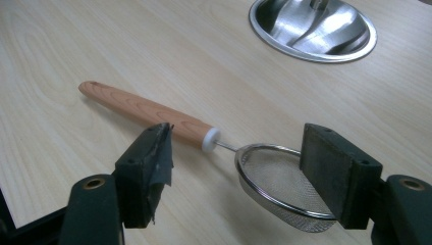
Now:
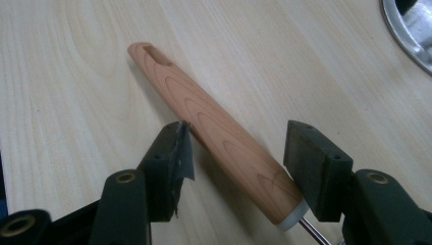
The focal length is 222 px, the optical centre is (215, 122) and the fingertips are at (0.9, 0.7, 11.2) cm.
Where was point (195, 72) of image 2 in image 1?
[135, 89]
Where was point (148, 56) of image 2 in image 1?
[95, 86]
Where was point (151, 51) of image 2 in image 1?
[96, 83]
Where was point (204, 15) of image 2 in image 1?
[135, 55]
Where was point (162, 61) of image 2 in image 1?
[105, 87]
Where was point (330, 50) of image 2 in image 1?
[224, 55]
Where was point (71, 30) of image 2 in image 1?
[38, 83]
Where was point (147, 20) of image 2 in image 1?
[94, 66]
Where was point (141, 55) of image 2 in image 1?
[89, 87]
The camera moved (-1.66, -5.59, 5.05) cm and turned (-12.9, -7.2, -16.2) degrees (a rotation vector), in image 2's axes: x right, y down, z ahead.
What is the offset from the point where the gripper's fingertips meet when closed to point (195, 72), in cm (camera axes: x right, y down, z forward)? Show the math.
Match in image 1: (135, 89)
Lens distortion: small
Without the rotation = (135, 89) rotated by (12.9, 7.2, 16.2) degrees = (180, 19)
Shift in y = 19 - 72 = -53 px
Pixels from centre = 19 - 122 = -103 px
Depth = (focal length × move down - pixels from centre × move ahead) / shift = (222 × (-5.59) - (-103) × 5.05) / (-53) = (-1240.98 - (-520.15)) / (-53) = -720.83 / (-53) = 13.6 cm
Right of the camera = (x - centre x) × depth / focal length = (195 - 215) × 13.6 / 222 = -1.2 cm
Down from the camera = (y - centre y) × depth / focal length = (72 - 122) × 13.6 / 222 = -3.1 cm
From the fingertips = (right, down, depth) - fingertips = (-1.2, -3.1, 13.6) - (0.9, 0.7, 11.2) = (-2.1, -3.8, 2.4) cm
Between the fingers? no
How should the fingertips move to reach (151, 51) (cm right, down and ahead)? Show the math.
Match in image 1: (96, 83)
Lens distortion: small
Without the rotation = (96, 83) rotated by (12.9, 7.2, 16.2) degrees = (144, 3)
Shift in y = 3 - 51 = -48 px
Pixels from centre = 3 - 122 = -119 px
Depth = (focal length × move down - pixels from centre × move ahead) / shift = (222 × (-5.59) - (-119) × 5.05) / (-48) = (-1240.98 - (-600.95)) / (-48) = -640.03 / (-48) = 13.3 cm
Right of the camera = (x - centre x) × depth / focal length = (151 - 215) × 13.3 / 222 = -3.8 cm
Down from the camera = (y - centre y) × depth / focal length = (51 - 122) × 13.3 / 222 = -4.3 cm
From the fingertips = (right, down, depth) - fingertips = (-3.8, -4.3, 13.3) - (0.9, 0.7, 11.2) = (-4.7, -5.0, 2.1) cm
Between the fingers? no
